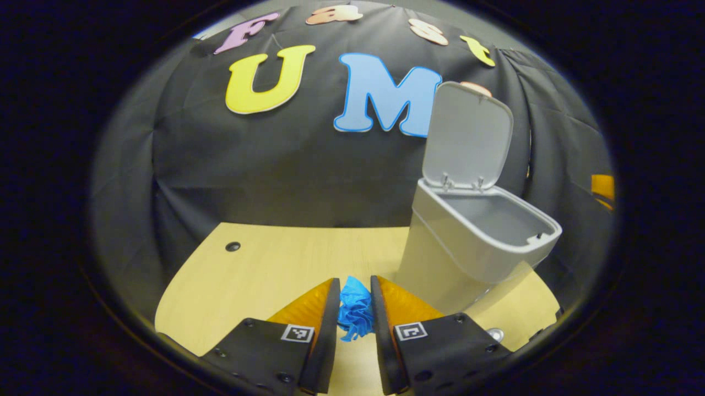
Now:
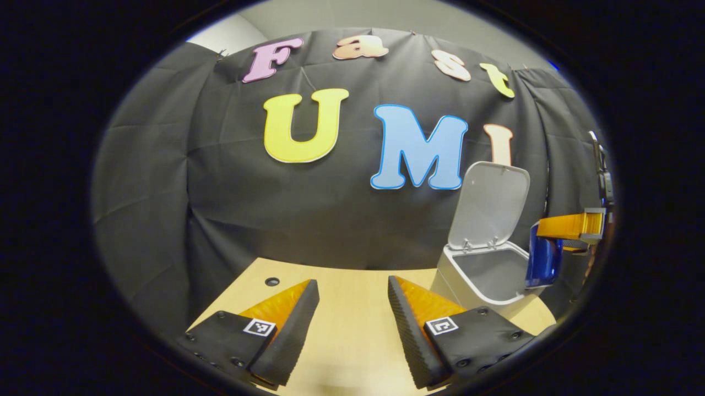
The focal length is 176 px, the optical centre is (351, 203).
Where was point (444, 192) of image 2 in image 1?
[418, 139]
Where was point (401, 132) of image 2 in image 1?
[368, 76]
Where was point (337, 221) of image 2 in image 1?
[299, 172]
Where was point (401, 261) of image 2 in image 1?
[373, 217]
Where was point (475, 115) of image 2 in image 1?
[450, 73]
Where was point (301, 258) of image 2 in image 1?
[264, 217]
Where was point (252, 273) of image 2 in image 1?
[214, 239]
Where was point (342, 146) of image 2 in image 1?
[305, 92]
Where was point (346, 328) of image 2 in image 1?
hidden
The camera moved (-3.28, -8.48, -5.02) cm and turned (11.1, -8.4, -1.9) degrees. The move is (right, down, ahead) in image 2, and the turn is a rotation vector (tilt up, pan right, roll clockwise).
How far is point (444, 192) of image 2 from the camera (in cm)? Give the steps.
Match in image 1: (418, 139)
Lens distortion: too large to triangulate
Depth ≈ 58.1 cm
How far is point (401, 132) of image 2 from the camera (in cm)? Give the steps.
Match in image 1: (368, 76)
Lens distortion: too large to triangulate
Depth ≈ 53.7 cm
